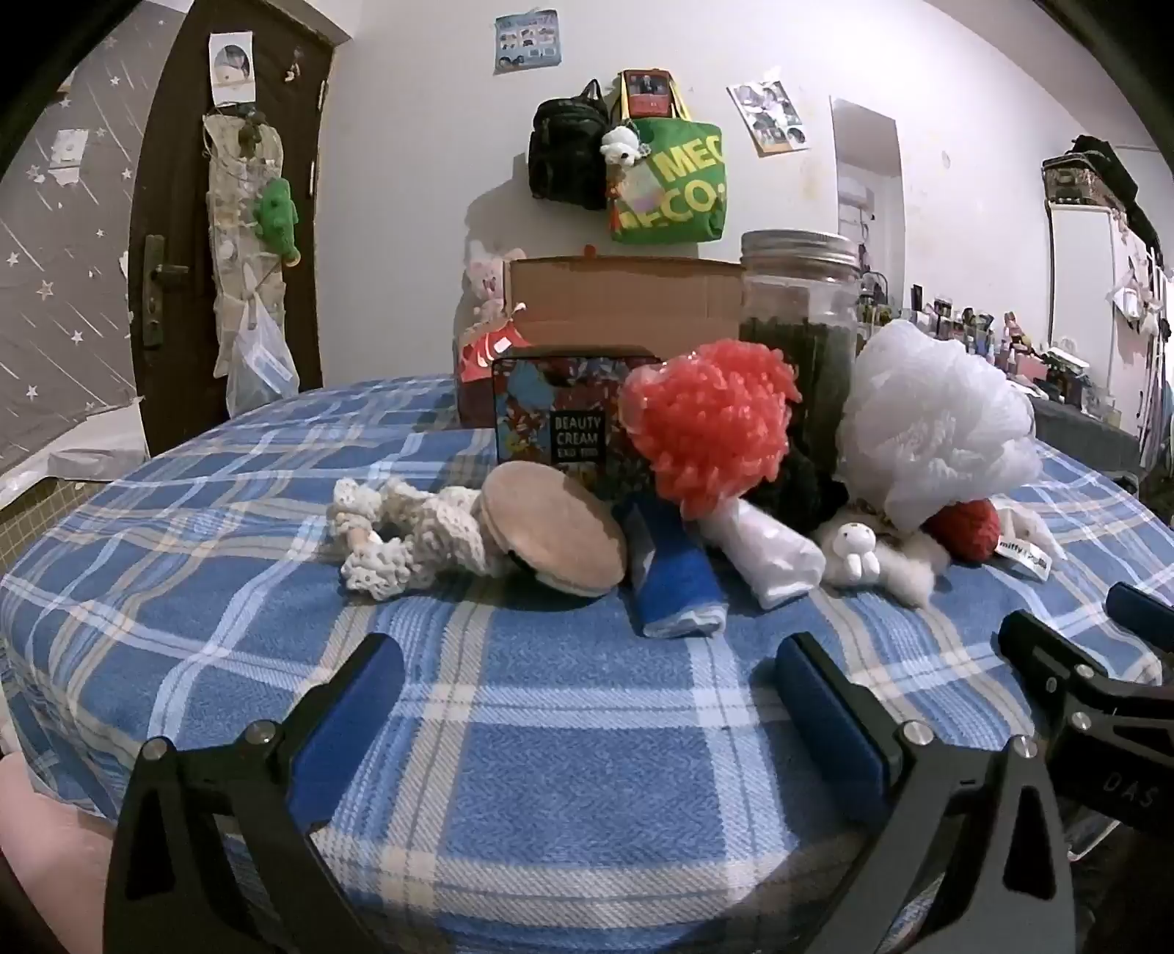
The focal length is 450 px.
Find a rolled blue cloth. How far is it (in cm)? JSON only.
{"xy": [676, 584], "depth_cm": 12.8}
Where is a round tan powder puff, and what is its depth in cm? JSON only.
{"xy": [555, 533], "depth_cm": 13.2}
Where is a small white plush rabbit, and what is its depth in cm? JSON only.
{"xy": [855, 555], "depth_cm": 13.6}
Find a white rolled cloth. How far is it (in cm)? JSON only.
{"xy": [771, 555], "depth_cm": 13.1}
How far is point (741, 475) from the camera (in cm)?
12.6
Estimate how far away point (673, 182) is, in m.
0.930
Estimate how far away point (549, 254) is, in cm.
120.7
